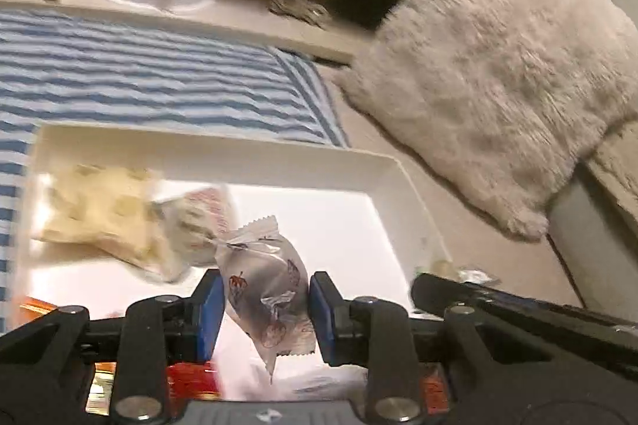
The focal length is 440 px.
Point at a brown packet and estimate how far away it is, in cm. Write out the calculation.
Pixel: (263, 273)
Edge pixels: (237, 230), (299, 354)
Size in pixels = √((299 − 237)² + (354 − 230)²) = 139 px
Real size ≈ 4.7 cm
Distance = focal length × real size / size in pixels = 440 × 4.7 / 139 = 14.9 cm
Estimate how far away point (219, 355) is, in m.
0.266
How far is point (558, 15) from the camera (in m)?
0.421
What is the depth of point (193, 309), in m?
0.113
